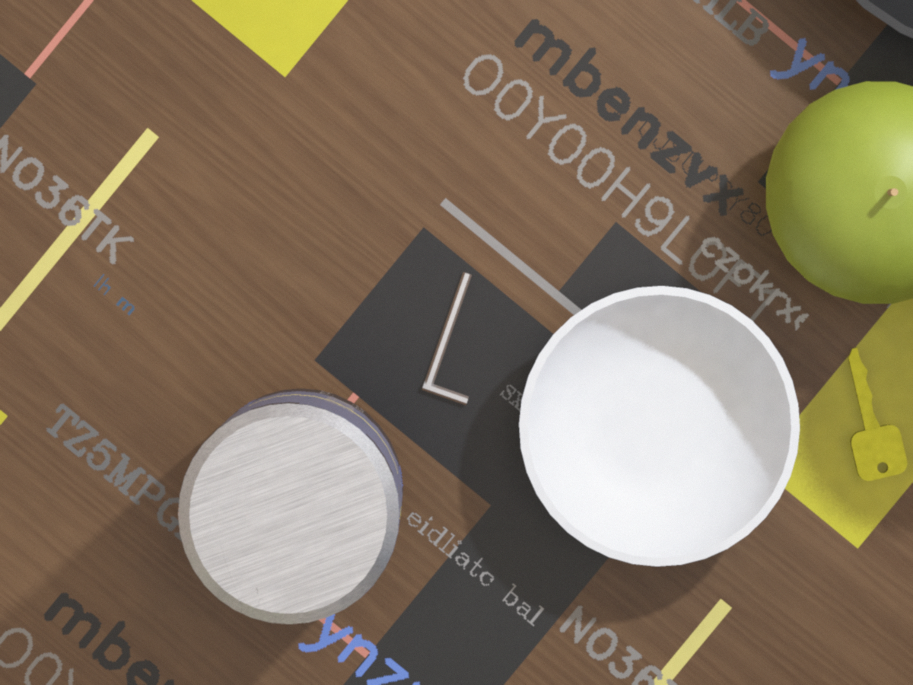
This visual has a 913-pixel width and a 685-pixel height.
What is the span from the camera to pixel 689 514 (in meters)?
1.266

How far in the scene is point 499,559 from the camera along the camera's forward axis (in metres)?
1.276

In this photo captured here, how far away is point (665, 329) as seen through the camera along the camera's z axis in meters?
1.265

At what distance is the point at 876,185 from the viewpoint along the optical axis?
119.9 centimetres

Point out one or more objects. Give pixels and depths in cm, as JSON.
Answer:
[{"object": "hex key", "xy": [443, 344], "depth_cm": 127.0}, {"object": "can", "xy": [292, 507], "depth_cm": 116.5}]

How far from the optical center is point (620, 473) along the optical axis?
1271 mm

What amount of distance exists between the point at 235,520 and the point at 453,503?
0.132m

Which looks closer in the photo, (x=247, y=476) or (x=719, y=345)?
(x=247, y=476)

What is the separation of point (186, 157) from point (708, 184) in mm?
190

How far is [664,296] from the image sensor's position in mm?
1245

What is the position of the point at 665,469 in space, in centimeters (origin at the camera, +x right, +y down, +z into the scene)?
(7.6, 4.6, 127.1)

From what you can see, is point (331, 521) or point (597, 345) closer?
point (331, 521)

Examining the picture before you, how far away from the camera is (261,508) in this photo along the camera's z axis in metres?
1.165

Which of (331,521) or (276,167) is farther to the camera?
(276,167)

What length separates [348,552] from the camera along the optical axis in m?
1.165

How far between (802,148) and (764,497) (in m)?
0.129

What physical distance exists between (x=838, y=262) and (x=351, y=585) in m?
0.205

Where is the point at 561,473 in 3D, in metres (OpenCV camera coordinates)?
(0.038, 0.047, 1.262)
